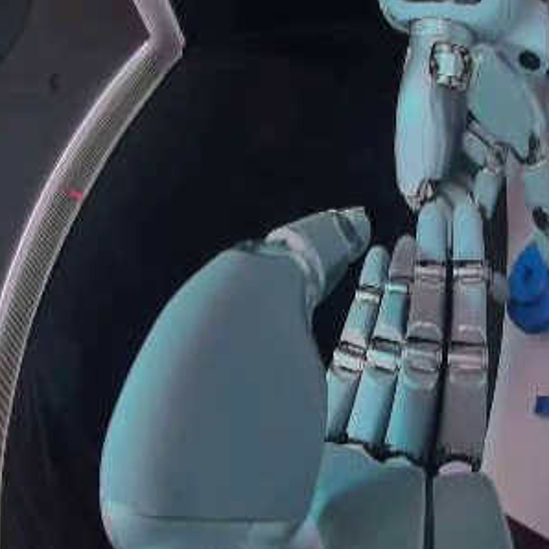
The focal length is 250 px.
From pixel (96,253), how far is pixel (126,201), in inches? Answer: The distance is about 9.5 in.
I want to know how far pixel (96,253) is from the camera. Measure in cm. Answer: About 102.6 cm.
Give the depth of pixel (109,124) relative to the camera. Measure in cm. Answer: Maybe 120.9 cm.
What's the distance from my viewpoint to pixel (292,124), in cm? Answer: Approximately 89.2 cm.
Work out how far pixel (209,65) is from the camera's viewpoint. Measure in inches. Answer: Depth: 48.5 in.
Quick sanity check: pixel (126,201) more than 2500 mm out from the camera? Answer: no
